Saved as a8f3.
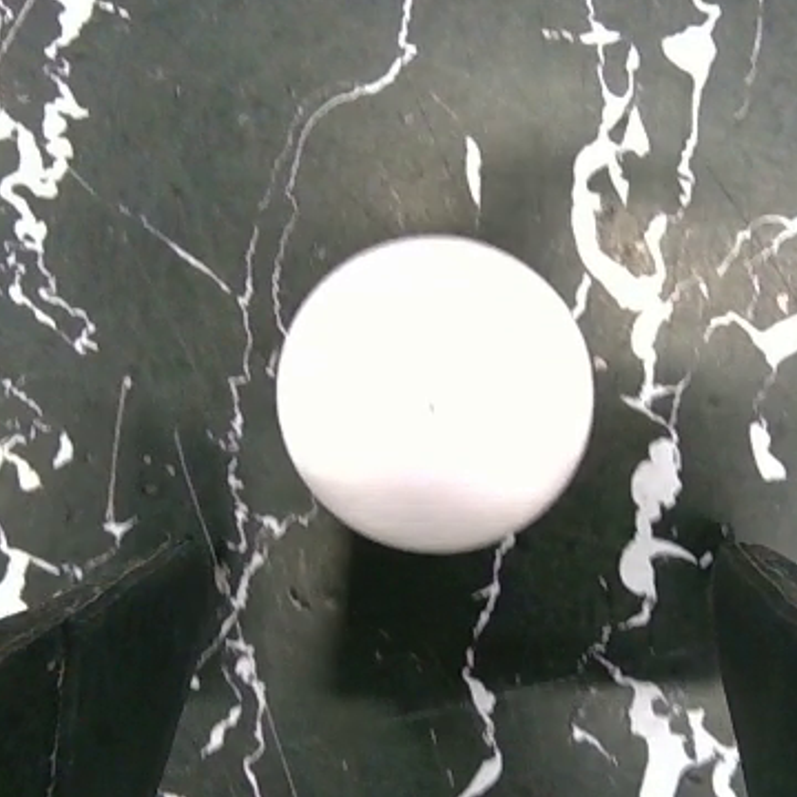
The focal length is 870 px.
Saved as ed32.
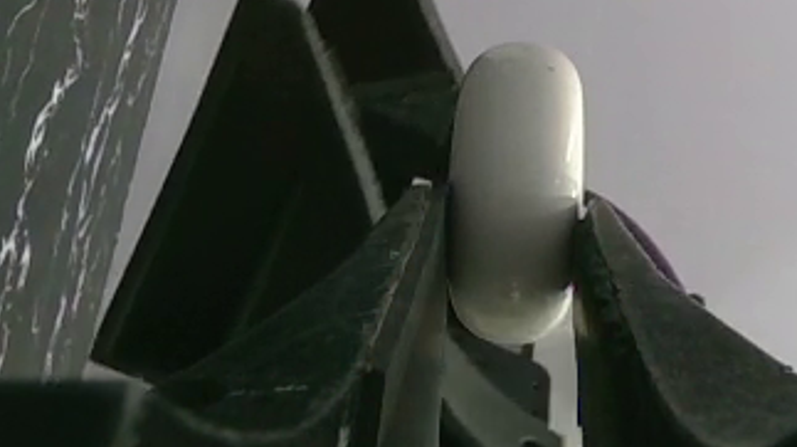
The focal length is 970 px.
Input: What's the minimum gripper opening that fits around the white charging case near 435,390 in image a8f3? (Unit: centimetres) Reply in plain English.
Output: Close to 4.8 cm.
